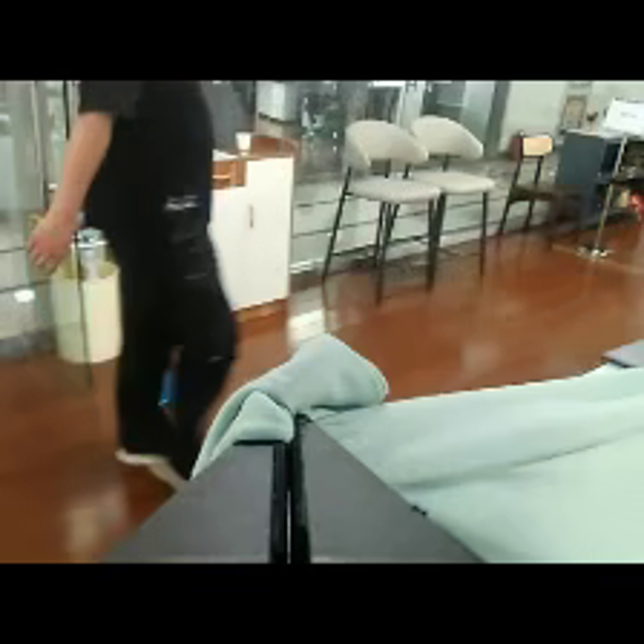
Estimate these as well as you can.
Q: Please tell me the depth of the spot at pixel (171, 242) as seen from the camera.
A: 1.34 m
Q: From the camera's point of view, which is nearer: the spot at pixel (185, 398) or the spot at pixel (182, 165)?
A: the spot at pixel (182, 165)
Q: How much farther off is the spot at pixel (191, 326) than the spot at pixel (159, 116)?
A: 0.20 m
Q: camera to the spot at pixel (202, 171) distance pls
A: 1.33 m
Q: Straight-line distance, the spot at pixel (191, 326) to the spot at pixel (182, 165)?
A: 0.33 m
